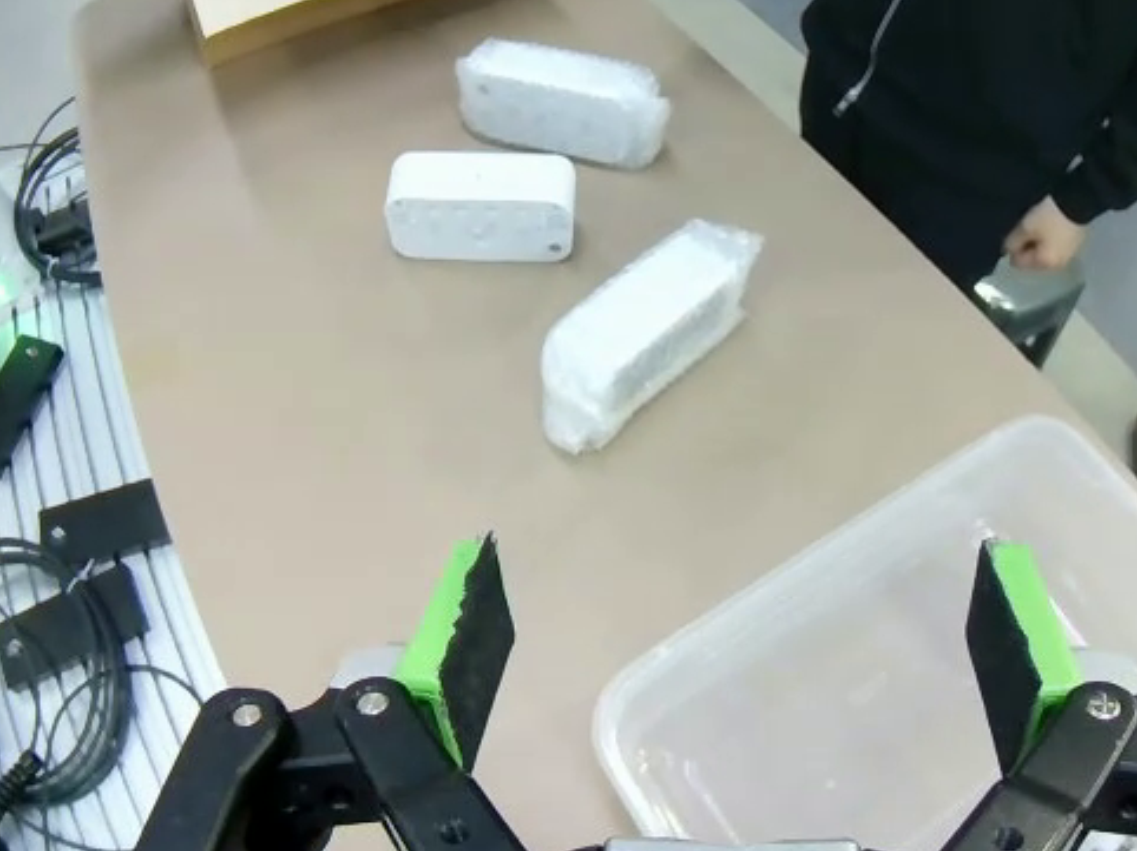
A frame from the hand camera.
What gripper opening do I need for the bare clock?
Answer: Close to 8.0 cm.
Which is nearer in depth, the bare clock or the plastic tub?
Answer: The plastic tub is nearer the lens.
Length of the straight line joining the bare clock at pixel (480,208) and the plastic tub at pixel (878,675)?
Answer: Around 40.4 cm, point to point.
The bare clock: how long?
Answer: around 13.5 cm
